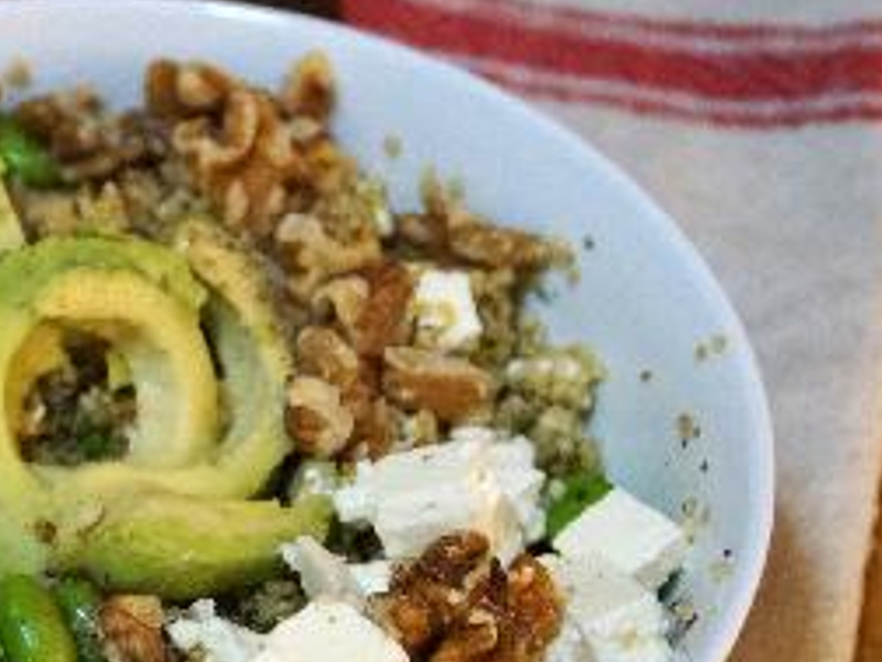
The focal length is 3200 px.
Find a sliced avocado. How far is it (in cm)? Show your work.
Pixel: (166, 425)
Endpoints: (1, 260), (201, 593)
Size in the image = sqrt((201 - 1)**2 + (593 - 260)**2) = 388 px
Physical size ~ 5.2 cm
Depth = focal length * physical size / size in the image = 3200 * 5.2 / 388 = 42.9 cm
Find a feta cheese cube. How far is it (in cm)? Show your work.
Pixel: (449, 492)
Endpoints: (334, 502), (544, 481)
Size in the image = sqrt((544 - 334)**2 + (502 - 481)**2) = 211 px
Physical size ~ 2.8 cm
Depth = focal length * physical size / size in the image = 3200 * 2.8 / 211 = 42.5 cm
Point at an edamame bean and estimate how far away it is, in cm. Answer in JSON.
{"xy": [33, 632], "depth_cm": 40.9}
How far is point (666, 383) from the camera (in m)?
0.456
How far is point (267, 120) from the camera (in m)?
0.487
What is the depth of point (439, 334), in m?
0.463
